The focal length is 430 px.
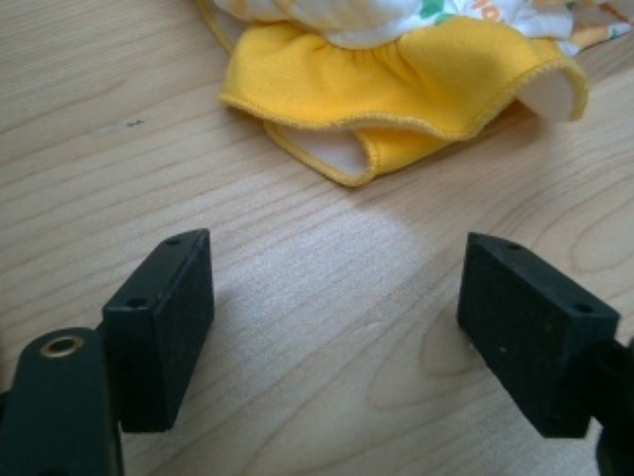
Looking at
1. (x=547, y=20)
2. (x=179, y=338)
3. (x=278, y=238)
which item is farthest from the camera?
(x=547, y=20)

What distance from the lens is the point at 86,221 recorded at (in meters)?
0.116

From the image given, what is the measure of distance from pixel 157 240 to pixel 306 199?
43 millimetres

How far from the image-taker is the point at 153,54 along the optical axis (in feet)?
0.499

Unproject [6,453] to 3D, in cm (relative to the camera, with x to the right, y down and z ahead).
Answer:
(-3.3, 2.3, 4.4)

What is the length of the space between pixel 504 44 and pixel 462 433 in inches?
3.45

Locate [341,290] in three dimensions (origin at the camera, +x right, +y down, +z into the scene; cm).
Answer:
(0.6, 1.3, 11.0)

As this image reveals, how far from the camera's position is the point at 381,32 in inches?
4.74

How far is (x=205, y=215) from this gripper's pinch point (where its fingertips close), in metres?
0.038

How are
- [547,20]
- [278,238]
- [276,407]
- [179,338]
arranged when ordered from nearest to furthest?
[179,338], [276,407], [278,238], [547,20]

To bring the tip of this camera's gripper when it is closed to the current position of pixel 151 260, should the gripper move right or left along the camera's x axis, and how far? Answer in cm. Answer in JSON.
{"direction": "left", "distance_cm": 3.4}

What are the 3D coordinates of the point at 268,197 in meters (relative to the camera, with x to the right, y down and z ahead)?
(-0.014, -0.012, 0.123)

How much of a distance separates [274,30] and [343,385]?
102 mm

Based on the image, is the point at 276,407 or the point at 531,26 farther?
the point at 531,26

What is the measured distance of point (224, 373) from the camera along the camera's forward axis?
9.8cm

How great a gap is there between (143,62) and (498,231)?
0.130 metres

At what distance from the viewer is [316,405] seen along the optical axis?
3.79 inches

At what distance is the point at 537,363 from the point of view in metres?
0.071

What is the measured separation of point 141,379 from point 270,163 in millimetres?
79

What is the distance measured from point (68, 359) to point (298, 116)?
3.37 inches

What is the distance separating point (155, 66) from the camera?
0.489 feet

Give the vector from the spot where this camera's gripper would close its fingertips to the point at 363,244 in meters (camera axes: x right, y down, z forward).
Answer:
(0.009, -0.006, 0.003)

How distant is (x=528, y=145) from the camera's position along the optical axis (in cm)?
13.8

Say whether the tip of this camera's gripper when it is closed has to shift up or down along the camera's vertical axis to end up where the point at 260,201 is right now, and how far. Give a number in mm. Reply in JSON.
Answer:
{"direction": "up", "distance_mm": 18}

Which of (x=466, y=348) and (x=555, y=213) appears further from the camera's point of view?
(x=555, y=213)

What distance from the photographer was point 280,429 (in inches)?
3.68

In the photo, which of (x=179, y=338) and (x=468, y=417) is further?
(x=468, y=417)
